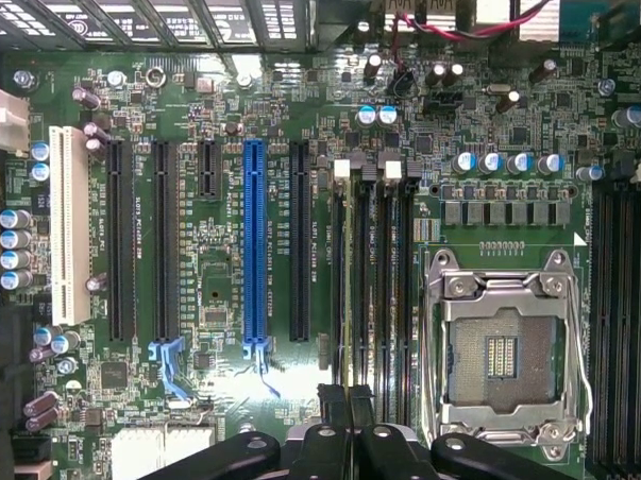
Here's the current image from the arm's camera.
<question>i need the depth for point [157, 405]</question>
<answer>Around 0.200 m.</answer>
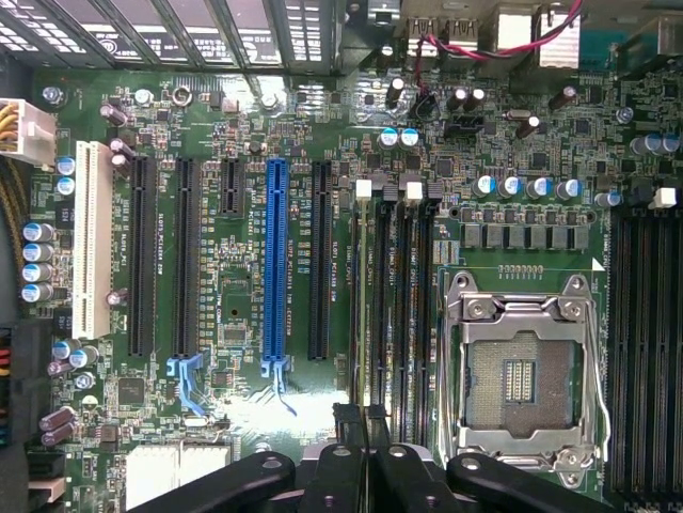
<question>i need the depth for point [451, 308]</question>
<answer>Around 0.201 m.</answer>
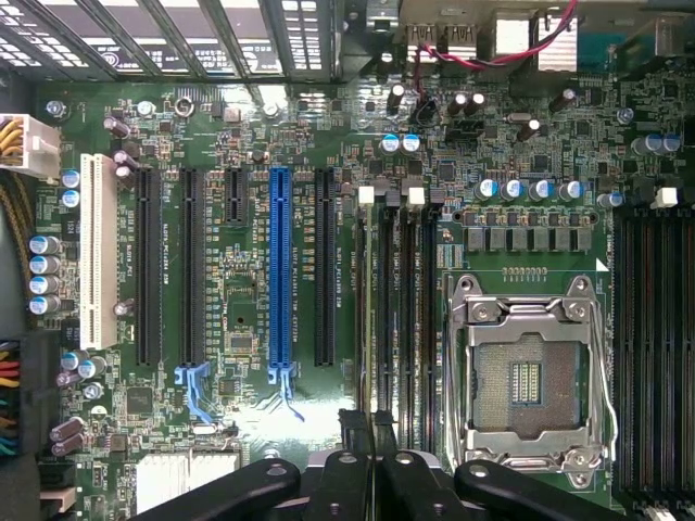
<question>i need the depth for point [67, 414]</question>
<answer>Around 0.197 m.</answer>
